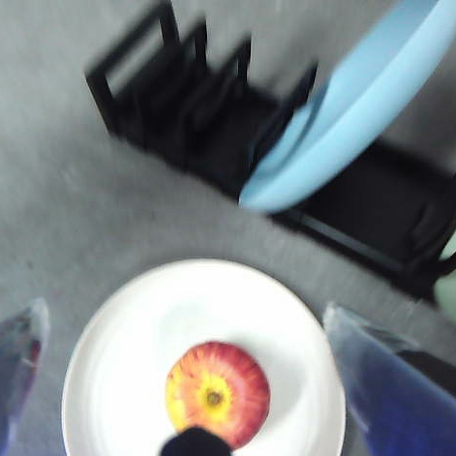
Suppose a toy car drives from the plate at pixel (124, 379) straight to the photo's right side. Does it have to cross the middle of the photo?
=> yes
If someone accidentally deleted half the image and the part of the plate at pixel (124, 379) vanished, which half went, right or left?
=> left
